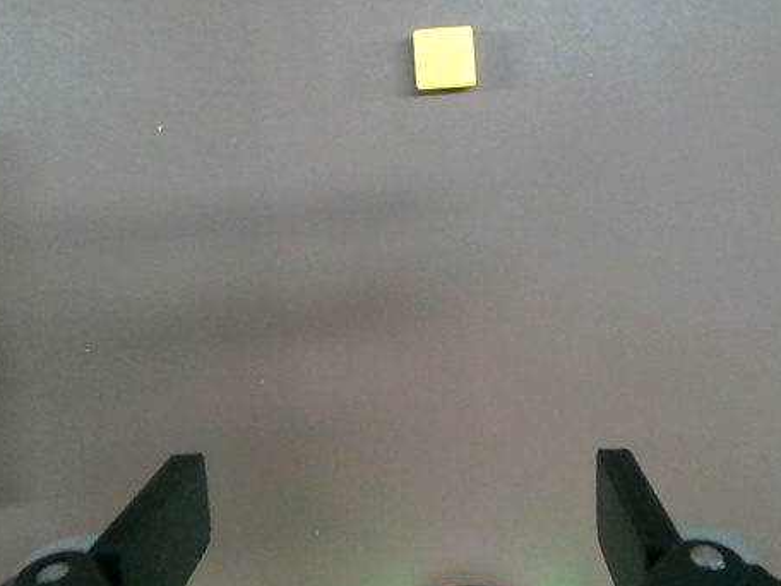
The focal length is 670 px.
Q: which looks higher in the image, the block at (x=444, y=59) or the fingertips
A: The block at (x=444, y=59).
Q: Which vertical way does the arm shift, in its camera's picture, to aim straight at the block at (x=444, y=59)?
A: Up.
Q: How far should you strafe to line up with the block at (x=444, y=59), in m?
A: Right: 0.013 m.
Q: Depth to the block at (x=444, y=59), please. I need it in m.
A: About 0.558 m.
